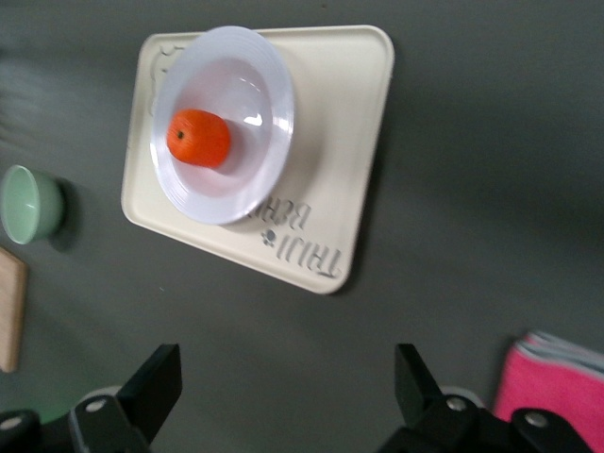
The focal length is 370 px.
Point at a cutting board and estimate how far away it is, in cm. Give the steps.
Location: (13, 269)
Edge pixels: (13, 256), (13, 370)
Apparent size = 370 - 256 = 114 px
Real size ~ 24.8 cm
Depth = focal length * real size / apparent size = 370 * 24.8 / 114 = 80.5 cm
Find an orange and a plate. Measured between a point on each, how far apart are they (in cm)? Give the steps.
Orange: at (198, 139), depth ~ 40.9 cm
Plate: at (231, 75), depth ~ 44.5 cm
Gap across the image ~ 9.2 cm
Depth gap = 44.5 - 40.9 = 3.6 cm
Distance = sqrt(gap across the image**2 + depth gap**2) = sqrt(9.2**2 + 3.6**2) = 9.9 cm
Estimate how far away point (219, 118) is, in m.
0.436
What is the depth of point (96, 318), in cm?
61.7
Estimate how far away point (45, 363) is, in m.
0.716
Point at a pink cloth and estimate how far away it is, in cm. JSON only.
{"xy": [554, 375], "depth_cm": 27.1}
